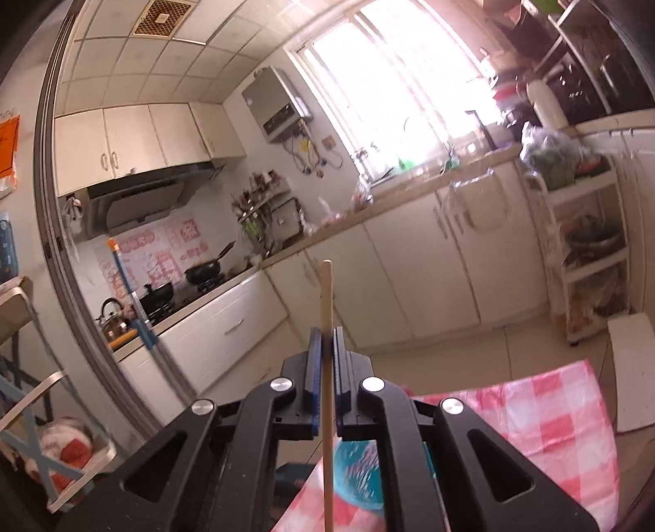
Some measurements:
The spot at (139, 201) sits 48.0 inches from the camera.
The distance from the camera to the spot at (449, 299) is 41.7 inches.
With the spot at (283, 482) set to zero depth, the spot at (406, 278) sits at 23.8 inches.
Of the two, the spot at (180, 185) and the spot at (179, 308), the farther is the spot at (180, 185).
